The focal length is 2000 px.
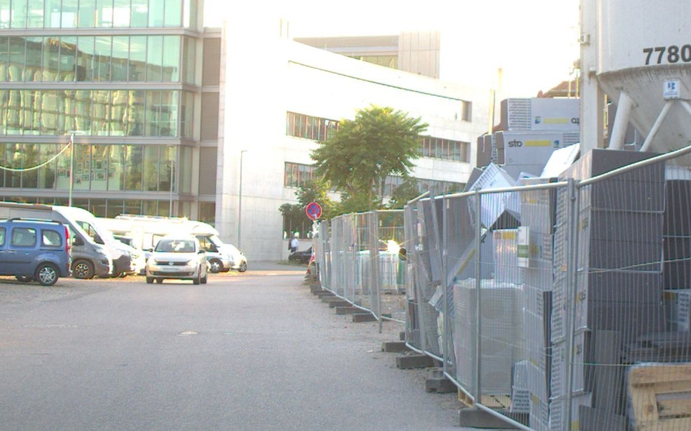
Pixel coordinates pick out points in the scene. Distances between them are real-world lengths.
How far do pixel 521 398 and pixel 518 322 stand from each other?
2.18 feet

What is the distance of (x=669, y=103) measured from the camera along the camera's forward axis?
47.8ft

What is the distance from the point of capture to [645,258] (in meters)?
12.8

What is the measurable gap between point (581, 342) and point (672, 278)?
0.93 metres

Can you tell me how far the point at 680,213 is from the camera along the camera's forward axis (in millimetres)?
12953

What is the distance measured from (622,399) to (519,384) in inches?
202

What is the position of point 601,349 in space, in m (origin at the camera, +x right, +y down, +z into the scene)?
(1.65, 0.86, 12.93)

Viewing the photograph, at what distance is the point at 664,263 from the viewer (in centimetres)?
1293

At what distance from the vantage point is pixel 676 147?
14848 mm

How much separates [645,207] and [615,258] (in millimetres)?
372

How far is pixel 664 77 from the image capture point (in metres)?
14.5

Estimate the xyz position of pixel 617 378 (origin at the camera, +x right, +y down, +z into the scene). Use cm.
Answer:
(174, 103, 1282)

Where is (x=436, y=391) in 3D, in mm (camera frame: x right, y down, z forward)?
(1012, 1942, 22242)

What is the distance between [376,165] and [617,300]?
57.9 meters

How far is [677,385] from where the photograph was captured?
39.8 ft

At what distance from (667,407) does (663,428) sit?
0.14 m

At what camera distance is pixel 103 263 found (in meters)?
69.8

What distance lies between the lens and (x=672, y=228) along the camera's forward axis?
1294 centimetres
